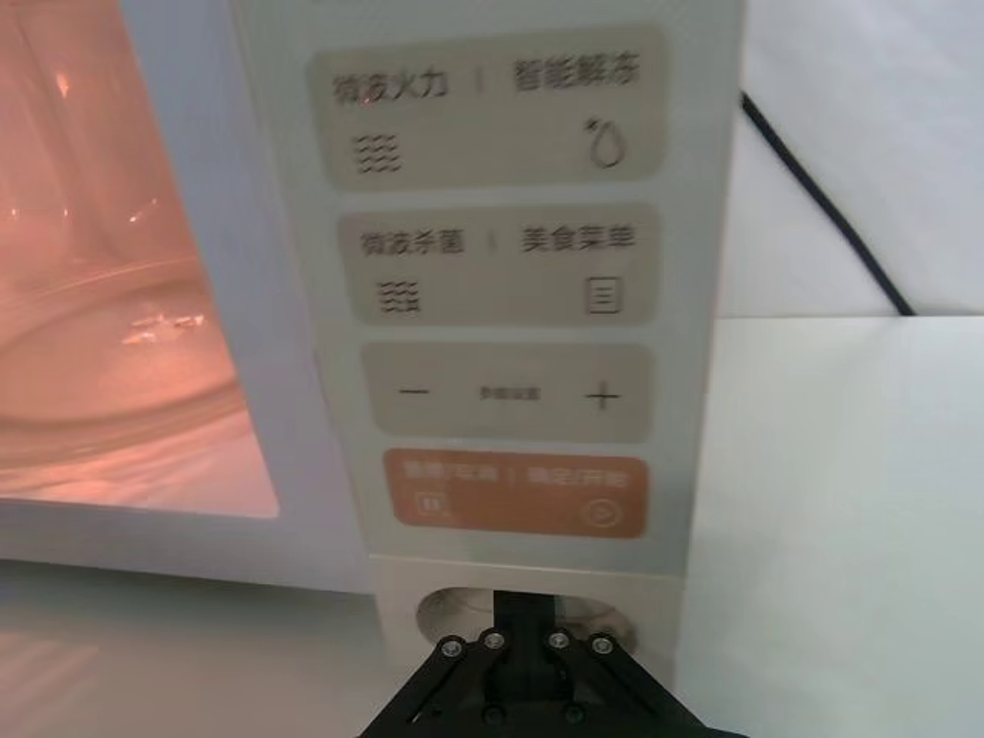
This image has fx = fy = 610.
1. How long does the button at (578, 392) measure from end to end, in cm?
5.8
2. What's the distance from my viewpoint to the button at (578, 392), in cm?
12.0
